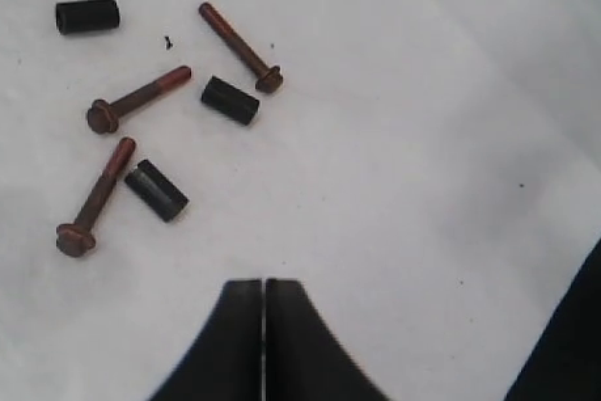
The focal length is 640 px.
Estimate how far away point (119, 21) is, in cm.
39.5
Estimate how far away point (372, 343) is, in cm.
36.9
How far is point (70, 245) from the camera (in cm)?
31.8
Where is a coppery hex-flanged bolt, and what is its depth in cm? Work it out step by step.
Position in the image: (271, 79)
Endpoints: (199, 9), (277, 88)
Size in pixels = √((277 - 199)² + (88 - 9)²) = 111 px
True size ≈ 7.3 cm
Distance = focal length · true size / size in pixels = 640 · 7.3 / 111 = 42.1 cm
